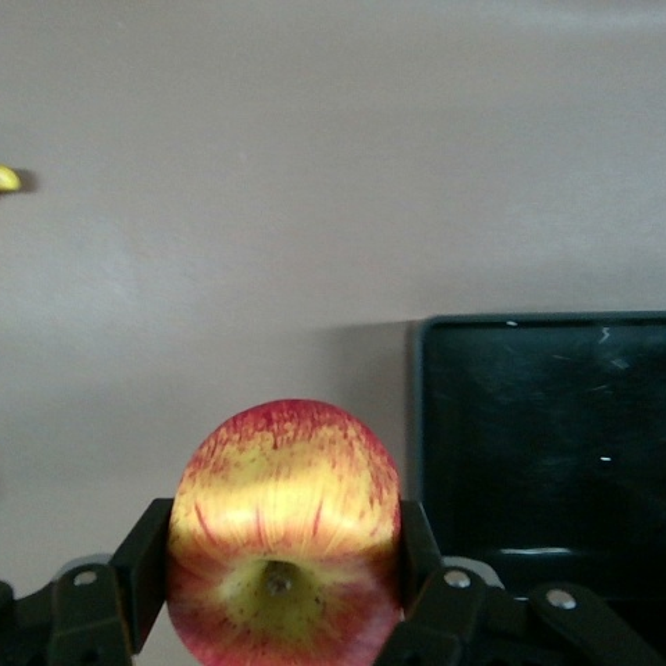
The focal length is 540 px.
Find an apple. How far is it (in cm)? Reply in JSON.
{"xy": [285, 519], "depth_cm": 13.0}
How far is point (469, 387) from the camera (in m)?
0.401
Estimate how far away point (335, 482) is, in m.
0.134
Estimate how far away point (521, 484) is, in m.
0.408
